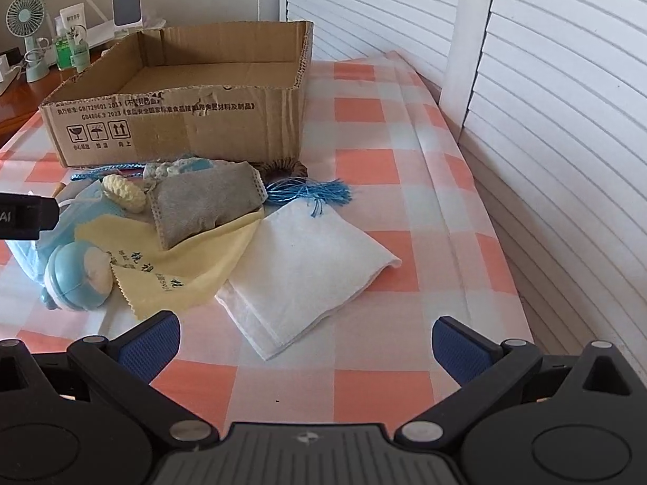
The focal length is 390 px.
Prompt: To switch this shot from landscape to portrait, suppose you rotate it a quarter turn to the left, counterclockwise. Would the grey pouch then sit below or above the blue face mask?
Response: above

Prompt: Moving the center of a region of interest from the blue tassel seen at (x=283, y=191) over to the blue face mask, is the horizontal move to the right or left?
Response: left

